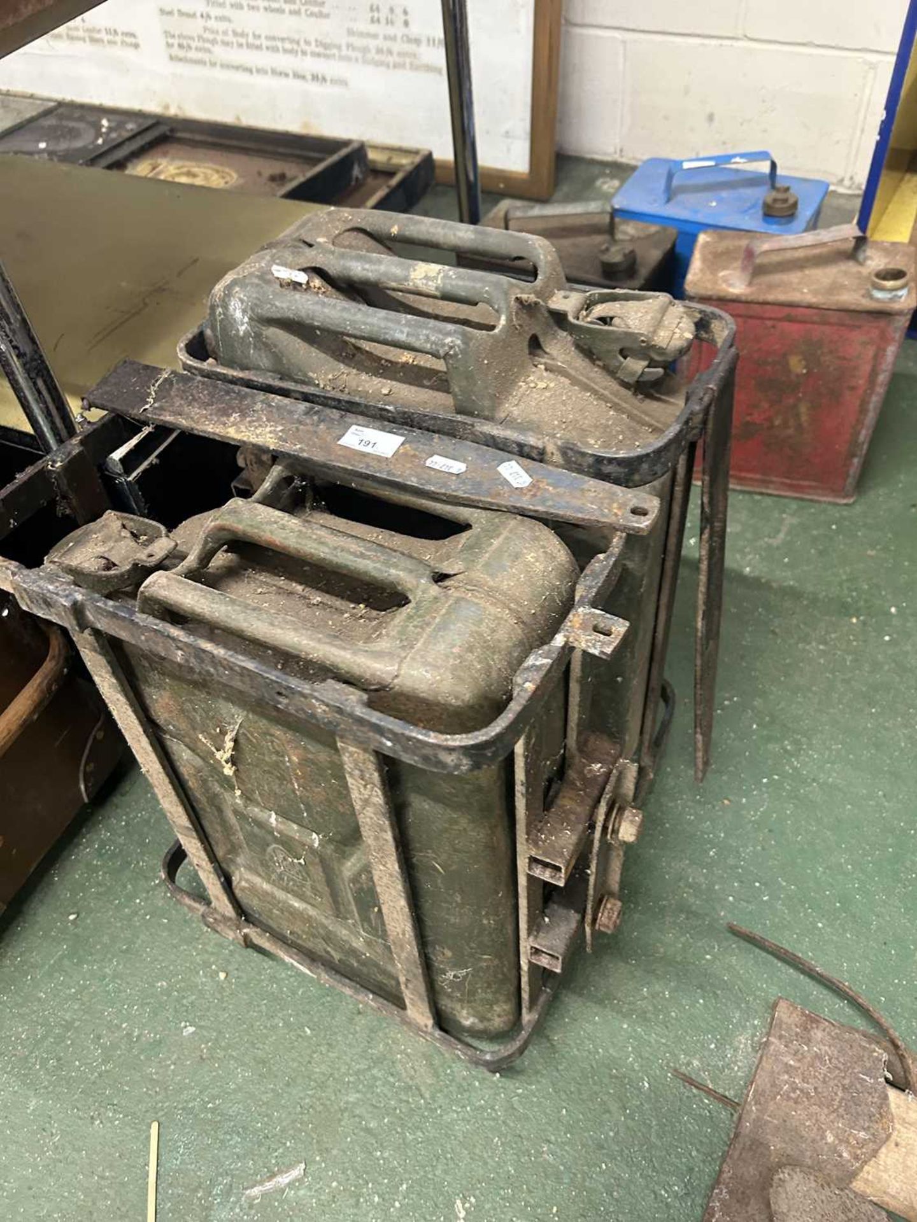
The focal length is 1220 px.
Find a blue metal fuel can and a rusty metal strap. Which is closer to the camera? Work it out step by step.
Blue metal fuel can: pixel (718, 200), depth ≈ 142.0 cm
Rusty metal strap: pixel (370, 449), depth ≈ 80.6 cm
Compare the depths: 80.6 < 142.0
Closer to the camera: rusty metal strap
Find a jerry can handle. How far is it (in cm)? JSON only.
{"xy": [279, 622], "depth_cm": 71.9}
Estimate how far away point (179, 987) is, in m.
1.031
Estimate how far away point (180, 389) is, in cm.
86.6
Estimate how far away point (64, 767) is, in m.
1.067
